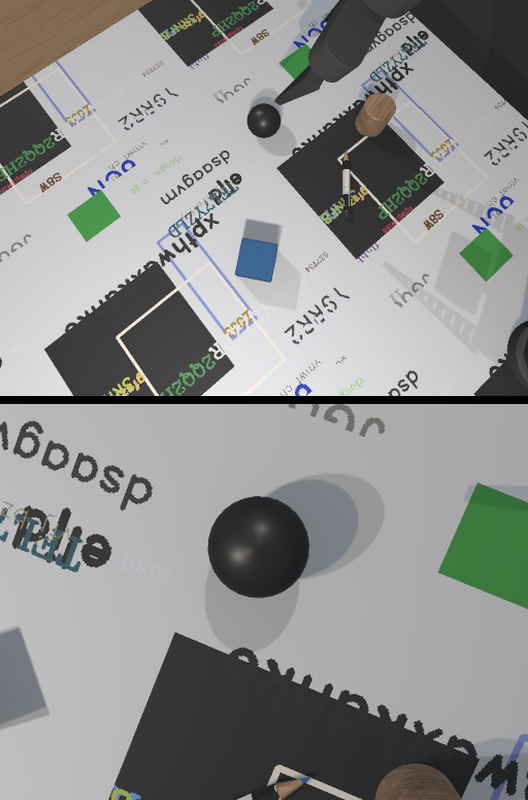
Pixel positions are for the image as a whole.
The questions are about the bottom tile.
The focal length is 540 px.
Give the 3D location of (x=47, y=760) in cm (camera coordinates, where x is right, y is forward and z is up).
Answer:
(-11.8, 29.9, -8.6)

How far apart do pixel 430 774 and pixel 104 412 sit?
9.70 inches

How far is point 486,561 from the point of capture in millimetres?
275

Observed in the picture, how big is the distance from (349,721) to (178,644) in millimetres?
98

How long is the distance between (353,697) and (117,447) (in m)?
0.178

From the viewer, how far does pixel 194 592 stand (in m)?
0.283

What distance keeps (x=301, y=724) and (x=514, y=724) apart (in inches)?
4.29

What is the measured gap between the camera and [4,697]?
295mm

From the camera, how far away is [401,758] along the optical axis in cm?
28.9

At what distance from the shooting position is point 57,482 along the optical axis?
28.0 centimetres

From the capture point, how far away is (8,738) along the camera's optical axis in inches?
11.73

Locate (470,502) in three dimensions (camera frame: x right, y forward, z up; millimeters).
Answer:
(103, 271, 50)

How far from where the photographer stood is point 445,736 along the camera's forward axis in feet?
0.940

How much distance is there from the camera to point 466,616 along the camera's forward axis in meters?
0.278

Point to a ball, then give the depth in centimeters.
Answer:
[259, 546], 23.1 centimeters
